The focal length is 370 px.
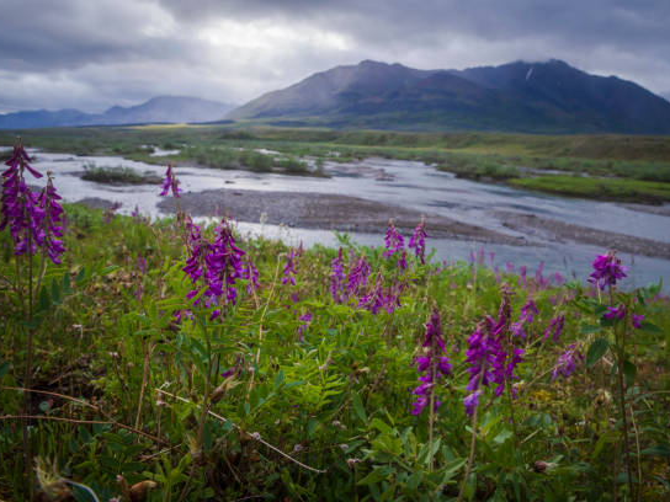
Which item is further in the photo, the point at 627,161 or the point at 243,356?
the point at 627,161

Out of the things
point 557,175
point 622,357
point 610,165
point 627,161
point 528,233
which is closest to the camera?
point 622,357

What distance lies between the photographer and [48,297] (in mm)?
1620

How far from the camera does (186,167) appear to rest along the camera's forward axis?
30530 millimetres

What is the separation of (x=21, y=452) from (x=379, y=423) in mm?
1895

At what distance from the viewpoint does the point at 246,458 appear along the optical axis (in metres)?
1.83

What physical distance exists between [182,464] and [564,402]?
9.58ft

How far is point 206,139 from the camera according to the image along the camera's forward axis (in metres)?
78.7

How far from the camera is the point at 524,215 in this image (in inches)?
728

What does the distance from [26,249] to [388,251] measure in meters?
2.38

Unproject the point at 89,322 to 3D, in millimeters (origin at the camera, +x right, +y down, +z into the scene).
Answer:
(-2142, 627, 3298)

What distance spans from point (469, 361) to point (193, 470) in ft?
3.45

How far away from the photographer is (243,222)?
14004mm

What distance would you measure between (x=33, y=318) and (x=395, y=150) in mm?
74793

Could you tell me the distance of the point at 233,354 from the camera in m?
2.38

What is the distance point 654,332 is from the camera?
1555 millimetres

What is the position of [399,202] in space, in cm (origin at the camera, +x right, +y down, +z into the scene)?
(352, -265, 2029)

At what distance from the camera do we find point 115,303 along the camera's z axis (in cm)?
354

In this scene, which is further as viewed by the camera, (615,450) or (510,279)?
(510,279)

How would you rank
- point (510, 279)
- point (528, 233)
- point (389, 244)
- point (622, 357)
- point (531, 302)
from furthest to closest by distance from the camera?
1. point (528, 233)
2. point (510, 279)
3. point (389, 244)
4. point (531, 302)
5. point (622, 357)

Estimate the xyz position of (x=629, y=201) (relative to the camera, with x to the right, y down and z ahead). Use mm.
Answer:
(20373, -3455, 25491)

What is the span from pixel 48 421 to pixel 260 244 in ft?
17.4

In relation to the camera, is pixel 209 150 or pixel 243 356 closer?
pixel 243 356
